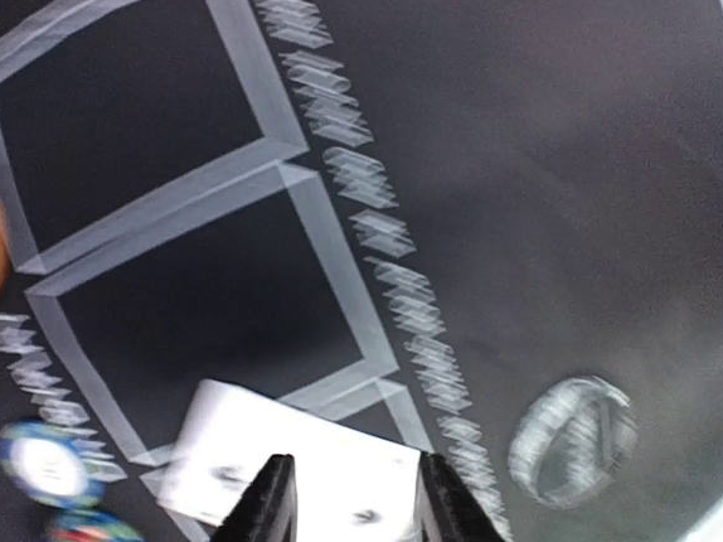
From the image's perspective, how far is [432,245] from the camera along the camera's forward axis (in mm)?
137

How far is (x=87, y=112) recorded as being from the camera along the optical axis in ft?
0.35

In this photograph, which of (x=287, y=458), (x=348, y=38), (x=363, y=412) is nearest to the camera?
(x=287, y=458)

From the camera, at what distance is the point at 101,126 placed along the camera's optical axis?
0.11m

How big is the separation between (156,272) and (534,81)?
143 millimetres

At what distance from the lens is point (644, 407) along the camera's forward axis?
0.564 ft

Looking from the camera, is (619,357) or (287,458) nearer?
(287,458)

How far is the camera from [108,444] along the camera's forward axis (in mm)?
127

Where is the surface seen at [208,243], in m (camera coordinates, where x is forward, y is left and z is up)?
(0.123, 0.046, 0.008)

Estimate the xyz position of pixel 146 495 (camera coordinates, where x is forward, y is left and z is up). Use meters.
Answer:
(0.133, 0.080, -0.085)

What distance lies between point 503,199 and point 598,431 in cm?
11.2

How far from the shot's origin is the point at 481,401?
15.1 centimetres

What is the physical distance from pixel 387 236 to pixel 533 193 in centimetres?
5.5

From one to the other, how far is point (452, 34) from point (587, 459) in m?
0.18

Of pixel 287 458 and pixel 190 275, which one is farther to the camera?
pixel 190 275

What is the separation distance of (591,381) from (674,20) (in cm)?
17.5

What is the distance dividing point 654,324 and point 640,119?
9.1 cm

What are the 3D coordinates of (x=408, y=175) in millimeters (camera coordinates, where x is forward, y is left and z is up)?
(132, -15, 30)

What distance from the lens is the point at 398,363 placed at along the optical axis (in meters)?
0.14

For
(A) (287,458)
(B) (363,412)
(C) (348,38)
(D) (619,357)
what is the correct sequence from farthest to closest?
1. (D) (619,357)
2. (B) (363,412)
3. (C) (348,38)
4. (A) (287,458)

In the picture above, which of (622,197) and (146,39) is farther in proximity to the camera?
(622,197)

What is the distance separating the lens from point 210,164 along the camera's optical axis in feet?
0.39

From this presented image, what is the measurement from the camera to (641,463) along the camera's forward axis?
0.587ft
